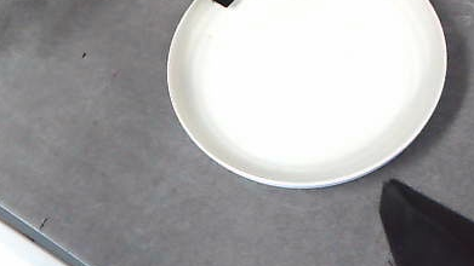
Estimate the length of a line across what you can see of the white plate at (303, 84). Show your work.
True size ≈ 21.0 cm
Opposite edges: (167, 66), (445, 66)
Size in pixels = 445 - 167 = 278 px
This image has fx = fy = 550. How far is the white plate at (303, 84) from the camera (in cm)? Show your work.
Distance from the camera = focal length · true size / size in pixels = 550 · 21.0 / 278 = 41.5 cm
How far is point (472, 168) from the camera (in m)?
0.370
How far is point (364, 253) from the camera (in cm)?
36.8
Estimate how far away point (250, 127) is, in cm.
42.7
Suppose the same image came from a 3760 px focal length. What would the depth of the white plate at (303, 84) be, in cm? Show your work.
Distance from the camera = focal length · true size / size in pixels = 3760 · 21.0 / 278 = 284.0 cm
